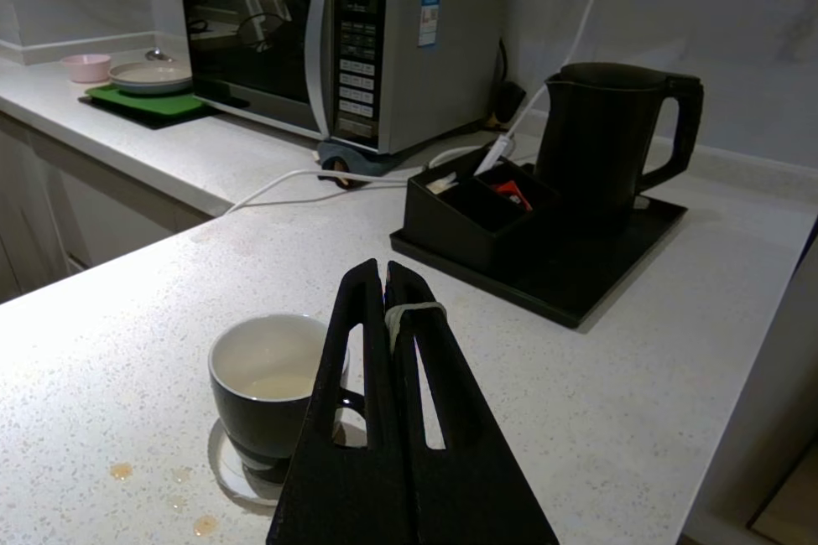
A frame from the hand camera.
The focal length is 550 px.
Question: If someone denied that the kettle is nearer the camera than the cup, would they be wrong or right?
Answer: Right

Question: Would turning the camera to the left make the cup drift toward the edge of the frame?
Answer: No

Question: Would the camera flash's light be stronger by the time it reached the kettle than at the cup?
Answer: No

Question: Scanning this image right to left, as in Arabic, would you reach the kettle after or before the centre?
Answer: Before

Question: Sliding a ruler held flat across the picture from its top edge downward, which of the cup or the kettle does the ruler reach first?
Answer: The kettle

Question: If the kettle rolls and bumps the cup, does the cup get pushed right or left as the camera sees it?
Answer: Left

